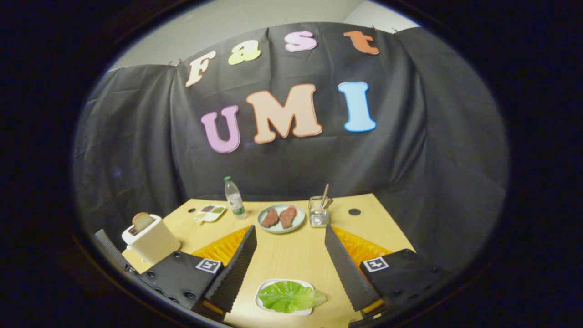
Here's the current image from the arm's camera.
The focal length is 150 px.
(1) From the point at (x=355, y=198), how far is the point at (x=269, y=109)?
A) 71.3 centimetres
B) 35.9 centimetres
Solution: A) 71.3 centimetres
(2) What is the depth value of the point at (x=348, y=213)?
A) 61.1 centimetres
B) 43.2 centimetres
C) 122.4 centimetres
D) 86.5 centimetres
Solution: A) 61.1 centimetres
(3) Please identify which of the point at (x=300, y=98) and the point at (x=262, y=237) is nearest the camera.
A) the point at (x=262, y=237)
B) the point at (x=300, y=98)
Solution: A) the point at (x=262, y=237)
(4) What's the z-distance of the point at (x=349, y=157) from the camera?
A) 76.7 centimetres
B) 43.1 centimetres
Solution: A) 76.7 centimetres
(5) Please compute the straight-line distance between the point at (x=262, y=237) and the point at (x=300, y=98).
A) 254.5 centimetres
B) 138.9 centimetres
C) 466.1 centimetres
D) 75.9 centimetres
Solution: D) 75.9 centimetres
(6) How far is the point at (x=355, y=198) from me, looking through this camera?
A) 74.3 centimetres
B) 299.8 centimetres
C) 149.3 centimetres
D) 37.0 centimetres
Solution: A) 74.3 centimetres
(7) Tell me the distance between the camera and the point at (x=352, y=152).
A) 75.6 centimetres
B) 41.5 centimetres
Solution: A) 75.6 centimetres
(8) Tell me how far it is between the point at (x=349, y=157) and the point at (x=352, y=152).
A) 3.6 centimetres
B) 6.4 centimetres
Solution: A) 3.6 centimetres
